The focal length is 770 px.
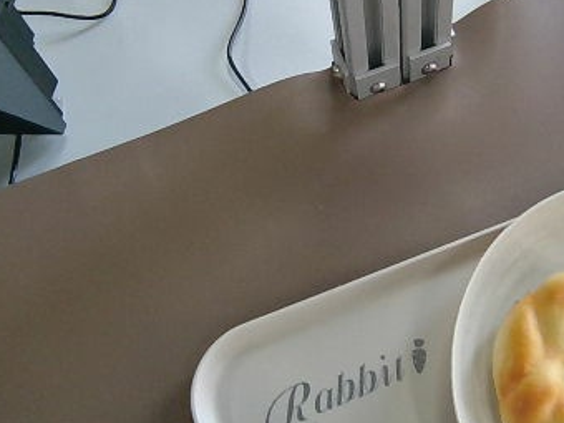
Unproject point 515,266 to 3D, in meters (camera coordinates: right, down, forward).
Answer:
(0.117, 0.028, 0.376)

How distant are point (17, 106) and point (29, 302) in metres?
0.160

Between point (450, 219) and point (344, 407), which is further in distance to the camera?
point (450, 219)

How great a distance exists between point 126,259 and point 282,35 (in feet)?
0.837

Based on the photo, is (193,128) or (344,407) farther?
(193,128)

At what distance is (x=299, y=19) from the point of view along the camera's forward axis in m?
0.612

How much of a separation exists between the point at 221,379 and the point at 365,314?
3.09 inches

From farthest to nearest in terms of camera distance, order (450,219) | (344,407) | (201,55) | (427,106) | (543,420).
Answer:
(201,55) > (427,106) > (450,219) > (344,407) > (543,420)

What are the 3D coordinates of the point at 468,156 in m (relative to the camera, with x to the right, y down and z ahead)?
(0.105, -0.031, 0.423)

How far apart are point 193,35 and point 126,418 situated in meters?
0.330

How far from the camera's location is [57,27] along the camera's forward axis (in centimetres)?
64.4

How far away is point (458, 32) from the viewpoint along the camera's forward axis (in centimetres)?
45.5

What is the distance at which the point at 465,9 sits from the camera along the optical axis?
0.590 metres

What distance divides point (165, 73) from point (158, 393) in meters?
0.290

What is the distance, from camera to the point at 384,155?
43.2 cm

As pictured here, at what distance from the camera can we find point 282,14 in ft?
2.021

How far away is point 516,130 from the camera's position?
42.5 cm

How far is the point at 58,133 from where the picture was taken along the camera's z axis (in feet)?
1.943

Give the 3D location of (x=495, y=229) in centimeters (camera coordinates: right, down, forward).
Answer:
(11.1, 1.0, 39.2)

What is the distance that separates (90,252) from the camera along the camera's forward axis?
1.433ft

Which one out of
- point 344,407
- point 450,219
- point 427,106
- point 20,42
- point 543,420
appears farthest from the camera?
point 20,42

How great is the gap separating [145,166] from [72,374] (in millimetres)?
119

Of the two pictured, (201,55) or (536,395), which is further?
(201,55)
